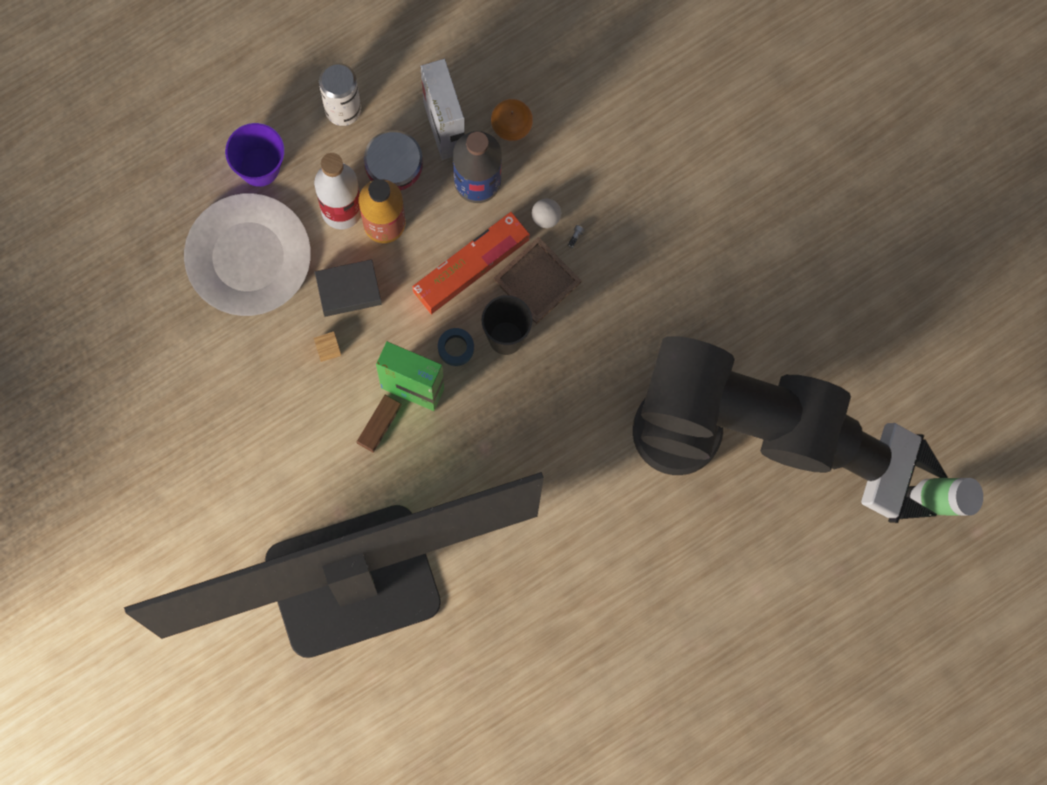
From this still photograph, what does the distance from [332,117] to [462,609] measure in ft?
2.426

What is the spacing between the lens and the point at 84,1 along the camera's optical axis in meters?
3.498

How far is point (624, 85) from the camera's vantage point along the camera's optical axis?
3485 mm

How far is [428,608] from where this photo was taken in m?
3.318

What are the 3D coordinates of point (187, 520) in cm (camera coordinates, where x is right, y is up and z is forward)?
(-47.7, -18.1, 334.7)

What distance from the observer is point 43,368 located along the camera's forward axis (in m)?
3.387

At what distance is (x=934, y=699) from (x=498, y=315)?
0.819 m

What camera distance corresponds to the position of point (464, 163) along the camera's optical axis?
330.6 cm

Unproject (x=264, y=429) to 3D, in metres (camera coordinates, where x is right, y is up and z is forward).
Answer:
(-0.370, -0.053, 3.375)

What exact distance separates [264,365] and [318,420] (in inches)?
4.44

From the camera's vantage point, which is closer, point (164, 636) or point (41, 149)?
point (164, 636)

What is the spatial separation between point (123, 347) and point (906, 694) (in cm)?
121.9

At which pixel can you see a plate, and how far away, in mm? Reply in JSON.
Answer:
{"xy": [247, 255], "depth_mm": 3421}

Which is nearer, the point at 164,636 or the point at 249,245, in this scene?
the point at 164,636

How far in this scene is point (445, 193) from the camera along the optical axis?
3448 millimetres

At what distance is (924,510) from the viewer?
326.4 centimetres

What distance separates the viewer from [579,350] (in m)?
3.405
